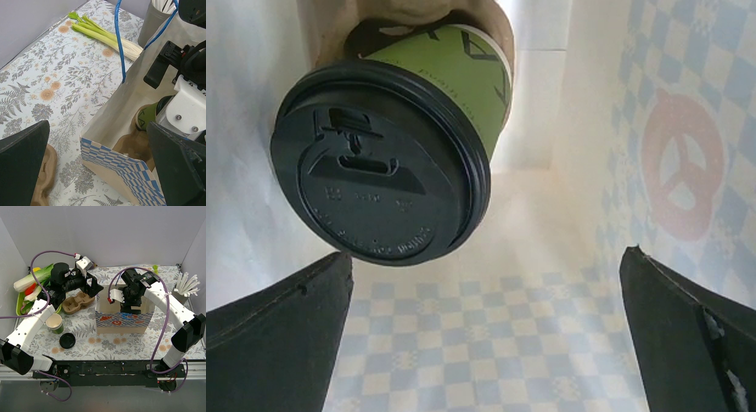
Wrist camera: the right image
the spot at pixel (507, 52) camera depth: 25.8 cm
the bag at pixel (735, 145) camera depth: 13.7 cm
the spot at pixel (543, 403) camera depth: 20.6 cm
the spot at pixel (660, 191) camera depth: 18.7 cm
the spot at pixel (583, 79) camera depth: 27.1 cm
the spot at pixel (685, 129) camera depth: 16.4 cm
